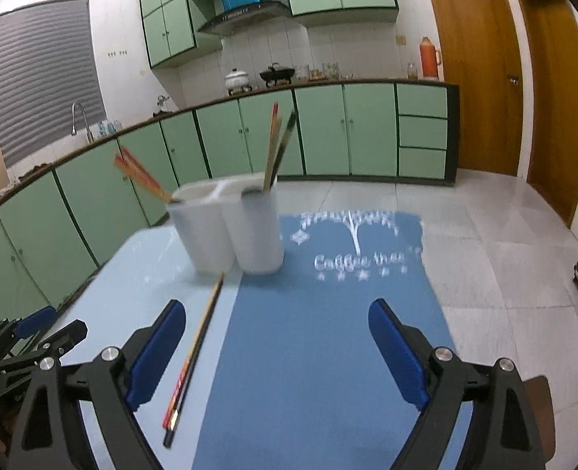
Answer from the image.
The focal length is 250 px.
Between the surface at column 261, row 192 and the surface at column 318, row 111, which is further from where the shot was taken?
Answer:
the surface at column 318, row 111
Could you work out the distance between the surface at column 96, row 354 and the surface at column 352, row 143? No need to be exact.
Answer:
1.84 m
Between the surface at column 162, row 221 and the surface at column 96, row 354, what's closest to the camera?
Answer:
the surface at column 96, row 354
